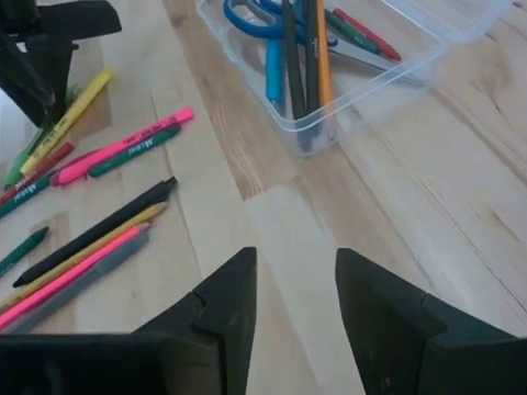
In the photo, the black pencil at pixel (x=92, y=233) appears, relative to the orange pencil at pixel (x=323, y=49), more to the left.
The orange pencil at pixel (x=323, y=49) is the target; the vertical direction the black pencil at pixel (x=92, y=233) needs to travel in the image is up.
